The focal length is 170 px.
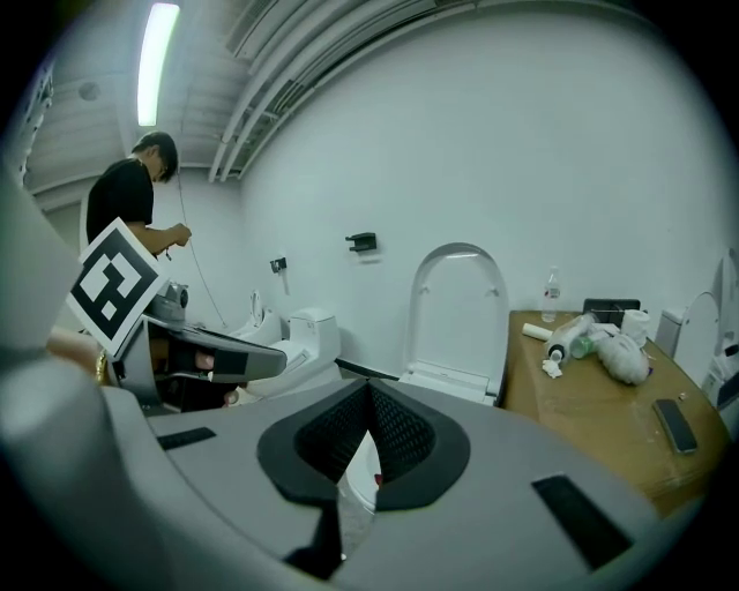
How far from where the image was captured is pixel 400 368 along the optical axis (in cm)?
115.2

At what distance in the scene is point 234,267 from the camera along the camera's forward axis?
85.81 inches

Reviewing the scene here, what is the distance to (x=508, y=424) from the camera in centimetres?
5.0

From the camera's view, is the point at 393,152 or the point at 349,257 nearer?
the point at 393,152

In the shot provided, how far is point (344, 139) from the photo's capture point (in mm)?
968

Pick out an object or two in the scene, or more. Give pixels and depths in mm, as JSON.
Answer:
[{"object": "raised seat", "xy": [457, 303], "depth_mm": 602}]

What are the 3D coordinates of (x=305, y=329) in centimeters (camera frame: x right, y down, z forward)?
(-45.1, 24.8, 117.3)

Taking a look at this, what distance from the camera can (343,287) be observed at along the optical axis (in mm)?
1292

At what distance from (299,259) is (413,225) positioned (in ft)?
3.624

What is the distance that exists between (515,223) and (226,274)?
3073mm

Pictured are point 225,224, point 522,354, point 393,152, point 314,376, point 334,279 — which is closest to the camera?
point 522,354

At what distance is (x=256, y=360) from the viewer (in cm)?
12.7

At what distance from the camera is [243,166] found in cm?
191.3

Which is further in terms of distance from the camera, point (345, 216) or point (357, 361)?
point (357, 361)

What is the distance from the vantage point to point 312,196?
126.4 centimetres

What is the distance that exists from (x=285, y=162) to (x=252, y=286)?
184.2cm

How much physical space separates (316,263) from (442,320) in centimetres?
111.3

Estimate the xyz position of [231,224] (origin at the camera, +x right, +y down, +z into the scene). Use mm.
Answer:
(-2069, -1051, 2107)
